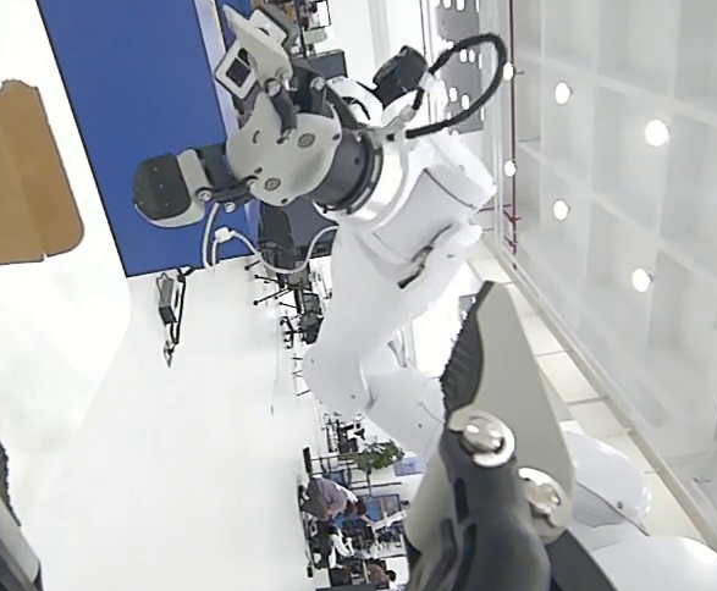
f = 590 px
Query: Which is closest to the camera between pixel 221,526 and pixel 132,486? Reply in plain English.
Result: Between pixel 132,486 and pixel 221,526, the nearer to the camera turns out to be pixel 132,486.
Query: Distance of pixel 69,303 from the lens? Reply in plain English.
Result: In this image, the depth of pixel 69,303 is roughly 58cm.
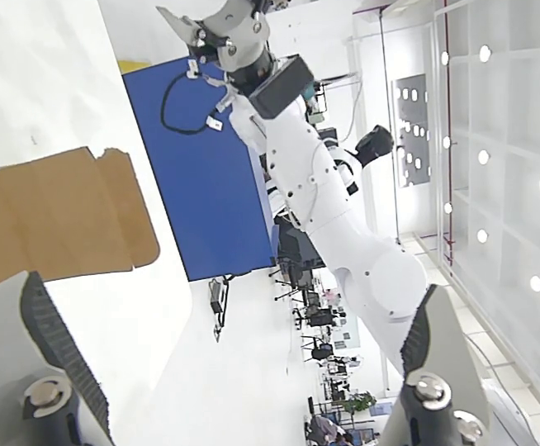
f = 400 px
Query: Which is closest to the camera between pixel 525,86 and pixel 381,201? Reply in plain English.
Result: Between pixel 381,201 and pixel 525,86, the nearer to the camera turns out to be pixel 525,86.
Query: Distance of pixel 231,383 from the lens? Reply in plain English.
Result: In this image, the depth of pixel 231,383 is roughly 342cm.
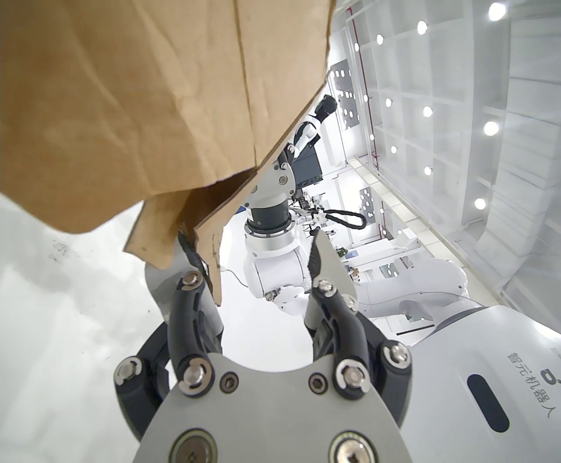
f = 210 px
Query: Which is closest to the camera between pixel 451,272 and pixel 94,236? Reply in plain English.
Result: Between pixel 94,236 and pixel 451,272, the nearer to the camera turns out to be pixel 94,236.
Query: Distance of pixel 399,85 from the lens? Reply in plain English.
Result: In this image, the depth of pixel 399,85 is roughly 484cm.
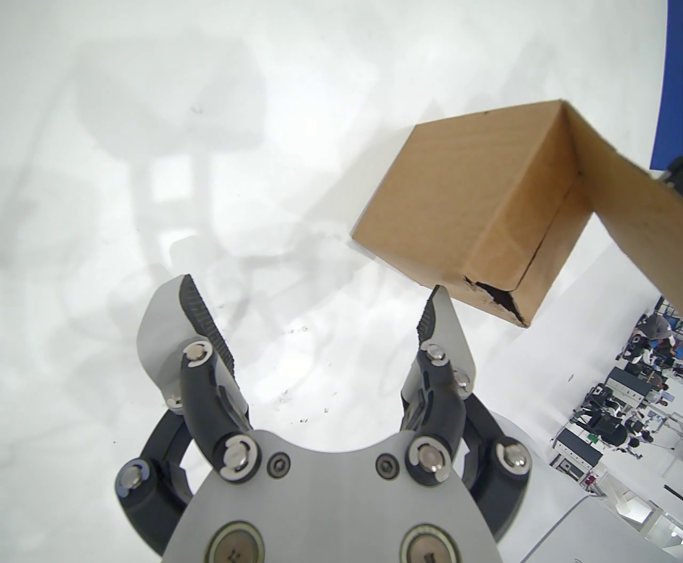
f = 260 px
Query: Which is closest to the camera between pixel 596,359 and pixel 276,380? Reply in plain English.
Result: Between pixel 276,380 and pixel 596,359, the nearer to the camera turns out to be pixel 276,380.
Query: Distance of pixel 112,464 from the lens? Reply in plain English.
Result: In this image, the depth of pixel 112,464 is roughly 15cm.
